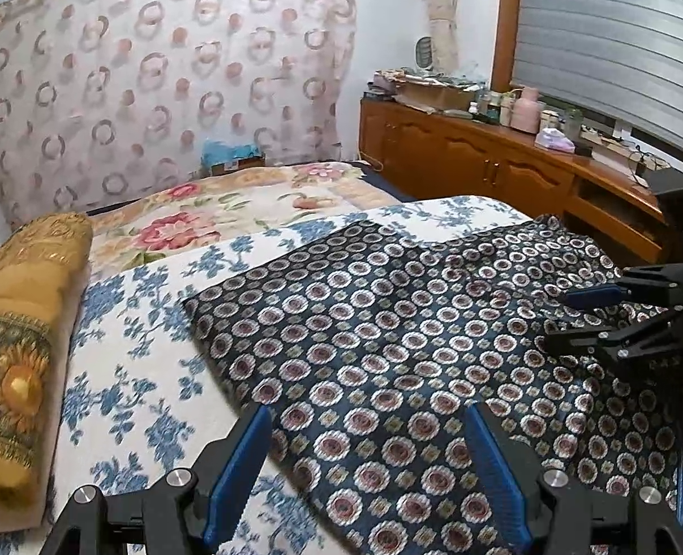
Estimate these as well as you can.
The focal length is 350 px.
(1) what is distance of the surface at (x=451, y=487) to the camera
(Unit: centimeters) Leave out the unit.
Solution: 13.5
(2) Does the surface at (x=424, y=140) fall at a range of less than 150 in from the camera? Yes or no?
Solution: Yes
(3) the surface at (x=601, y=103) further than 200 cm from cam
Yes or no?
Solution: No
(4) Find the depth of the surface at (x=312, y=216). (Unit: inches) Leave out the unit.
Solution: 41.4
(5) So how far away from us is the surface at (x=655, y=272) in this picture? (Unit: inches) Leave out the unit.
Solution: 7.0
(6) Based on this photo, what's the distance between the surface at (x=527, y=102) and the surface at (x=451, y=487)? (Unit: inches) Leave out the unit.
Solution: 70.6
